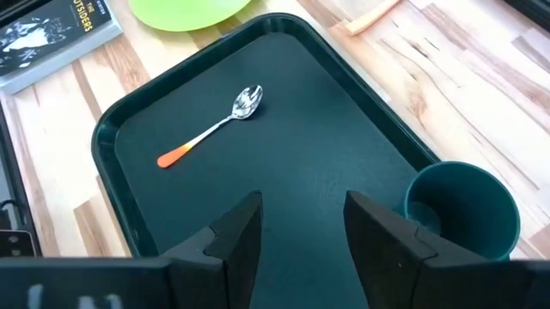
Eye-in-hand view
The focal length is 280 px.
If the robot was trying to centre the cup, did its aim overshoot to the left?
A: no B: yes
B
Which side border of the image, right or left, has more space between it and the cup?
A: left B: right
A
